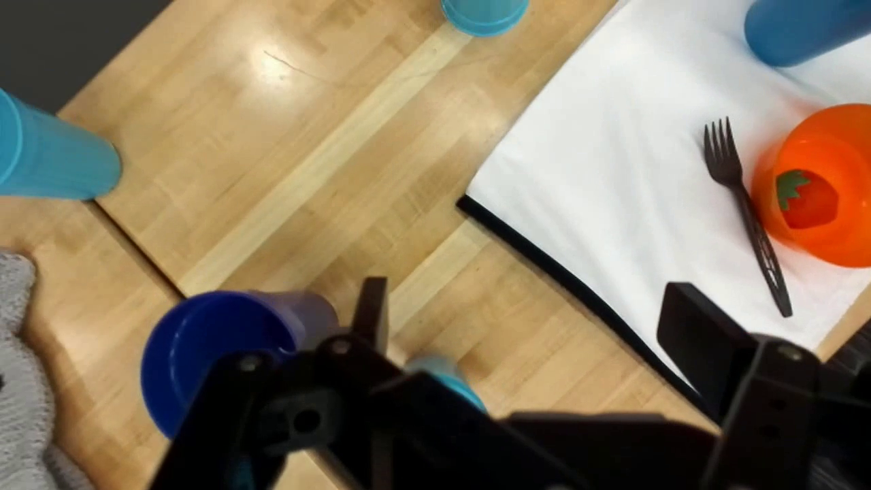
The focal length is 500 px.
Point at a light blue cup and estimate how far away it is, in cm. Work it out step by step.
Pixel: (473, 21)
Opposite edges: (447, 18), (520, 18)
Size in the image = 520 - 447 = 73 px
Real size ≈ 6.0 cm
Distance = focal length · real size / size in the image = 500 · 6.0 / 73 = 41.1 cm
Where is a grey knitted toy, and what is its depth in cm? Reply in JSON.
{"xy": [37, 468], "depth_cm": 38.0}
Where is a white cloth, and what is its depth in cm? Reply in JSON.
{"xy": [594, 181], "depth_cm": 41.0}
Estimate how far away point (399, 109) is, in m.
0.419
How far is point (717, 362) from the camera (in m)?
0.130
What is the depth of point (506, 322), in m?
0.413
